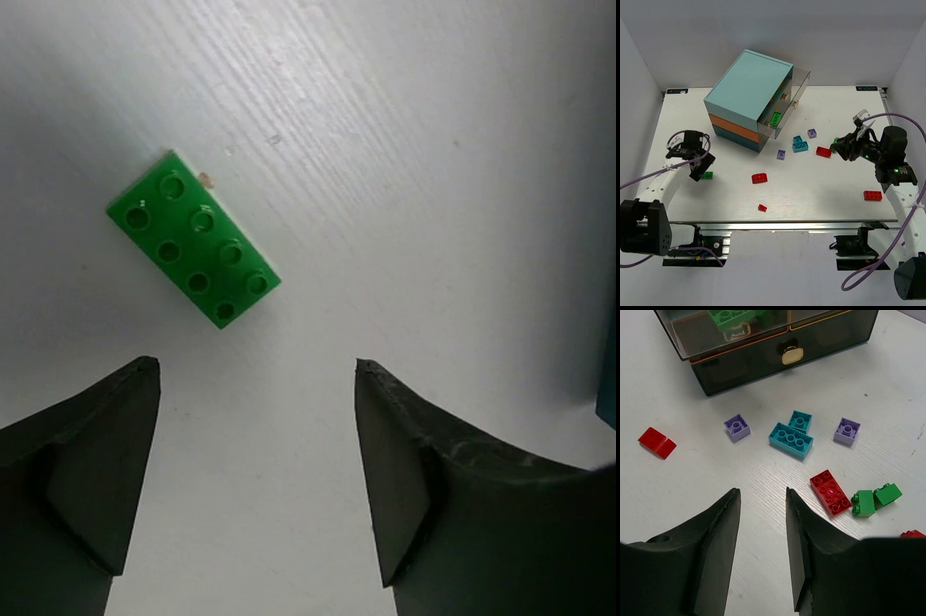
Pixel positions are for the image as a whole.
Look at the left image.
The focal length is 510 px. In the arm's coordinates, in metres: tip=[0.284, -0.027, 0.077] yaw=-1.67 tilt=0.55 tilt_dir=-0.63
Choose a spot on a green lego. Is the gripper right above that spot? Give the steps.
Green lego: pixel (197, 257)
Spot straight below the gripper: (219, 303)
Gap right in the picture: about -0.007 m
Gap up in the picture: about 0.019 m
Picture right, in the arm's axes = (cos(yaw), sin(yaw)) = (cos(-1.67), sin(-1.67)) = (-0.099, -0.995)
Picture up, in the arm's axes = (-sin(yaw), cos(yaw)) = (0.995, -0.099)
Move = gap right * picture right + gap up * picture up = -0.007 * (-0.099, -0.995) + 0.019 * (0.995, -0.099) = (0.020, 0.005) m
Goal = tip + move = (0.284, -0.027) + (0.020, 0.005) = (0.304, -0.022) m
Length of the move = sqrt(0.020^2 + 0.005^2) = 0.021 m
Lined up (within 0.02 m)? 0.021 >= 0.02, so no
